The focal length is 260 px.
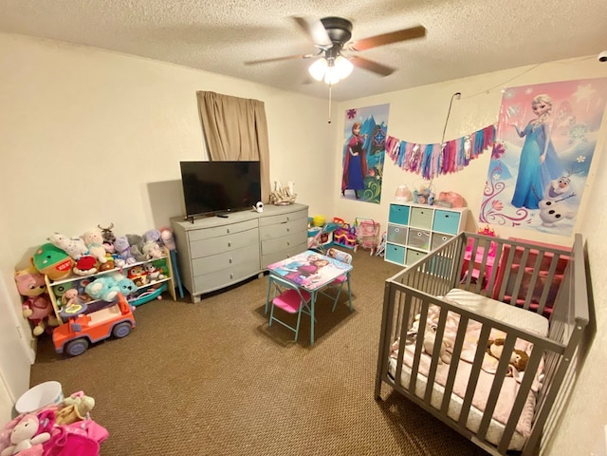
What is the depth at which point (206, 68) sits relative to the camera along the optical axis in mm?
2729

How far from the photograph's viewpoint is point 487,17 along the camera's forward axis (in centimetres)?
163

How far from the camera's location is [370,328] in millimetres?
2311

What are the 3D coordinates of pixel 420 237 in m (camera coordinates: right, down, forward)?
(1.57, 0.13, 3.44)

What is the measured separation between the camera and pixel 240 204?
10.0ft

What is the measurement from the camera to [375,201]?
4137 mm

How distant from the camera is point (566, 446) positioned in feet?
2.70

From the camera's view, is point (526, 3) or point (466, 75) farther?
point (466, 75)

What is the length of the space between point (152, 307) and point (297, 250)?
1786 millimetres

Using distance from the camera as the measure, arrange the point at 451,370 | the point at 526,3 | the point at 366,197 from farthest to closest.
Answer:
the point at 366,197, the point at 526,3, the point at 451,370

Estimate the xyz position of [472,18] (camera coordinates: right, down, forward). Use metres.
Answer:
(1.09, -1.34, 1.65)

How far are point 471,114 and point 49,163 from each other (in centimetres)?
424

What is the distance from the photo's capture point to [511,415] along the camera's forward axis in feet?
3.64

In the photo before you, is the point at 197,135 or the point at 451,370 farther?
the point at 197,135

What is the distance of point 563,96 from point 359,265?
270 cm

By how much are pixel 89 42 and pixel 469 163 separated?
3941 mm

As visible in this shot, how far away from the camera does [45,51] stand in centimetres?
198

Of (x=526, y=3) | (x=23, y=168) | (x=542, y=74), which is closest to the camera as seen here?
(x=526, y=3)

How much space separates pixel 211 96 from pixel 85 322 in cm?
244

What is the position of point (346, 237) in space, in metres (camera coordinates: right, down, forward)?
(0.72, 0.15, 4.30)

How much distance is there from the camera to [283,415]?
5.07ft

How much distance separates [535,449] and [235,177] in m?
2.99

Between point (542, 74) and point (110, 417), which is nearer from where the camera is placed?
point (110, 417)
